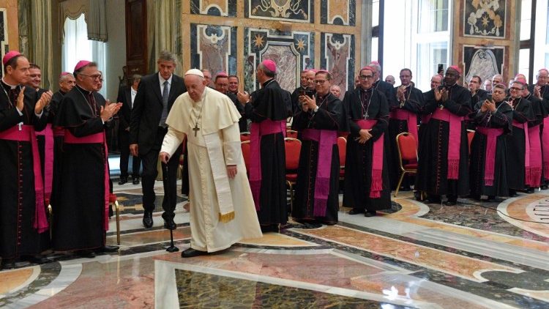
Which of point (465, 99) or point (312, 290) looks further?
point (465, 99)

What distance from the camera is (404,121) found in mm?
9492

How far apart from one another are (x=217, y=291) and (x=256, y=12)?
292 inches

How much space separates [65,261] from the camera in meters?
5.22

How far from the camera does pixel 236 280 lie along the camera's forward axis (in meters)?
4.63

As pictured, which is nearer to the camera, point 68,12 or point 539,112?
point 539,112

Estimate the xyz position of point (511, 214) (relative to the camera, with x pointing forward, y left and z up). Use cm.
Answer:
(754, -278, -71)

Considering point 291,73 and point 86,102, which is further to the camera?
point 291,73

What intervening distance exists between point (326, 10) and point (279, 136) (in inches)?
231

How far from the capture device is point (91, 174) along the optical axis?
208 inches

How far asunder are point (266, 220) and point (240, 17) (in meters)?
5.48

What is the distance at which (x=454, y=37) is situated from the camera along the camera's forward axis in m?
13.1

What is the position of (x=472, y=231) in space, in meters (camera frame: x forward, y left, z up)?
(6.48, -2.00, -0.78)

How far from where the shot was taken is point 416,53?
1400cm

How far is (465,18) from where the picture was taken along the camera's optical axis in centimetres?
1316

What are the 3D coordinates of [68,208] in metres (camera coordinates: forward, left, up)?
(5.23, 1.68, -0.44)

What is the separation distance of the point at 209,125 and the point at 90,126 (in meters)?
0.96

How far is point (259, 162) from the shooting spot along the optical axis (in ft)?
20.7

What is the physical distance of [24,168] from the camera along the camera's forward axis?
5.02 metres

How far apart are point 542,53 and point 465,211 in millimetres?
9455

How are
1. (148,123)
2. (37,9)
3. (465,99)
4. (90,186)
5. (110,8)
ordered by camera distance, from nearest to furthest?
(90,186), (148,123), (465,99), (37,9), (110,8)

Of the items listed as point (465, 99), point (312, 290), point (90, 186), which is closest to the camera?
point (312, 290)

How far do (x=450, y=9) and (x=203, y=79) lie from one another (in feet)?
30.0
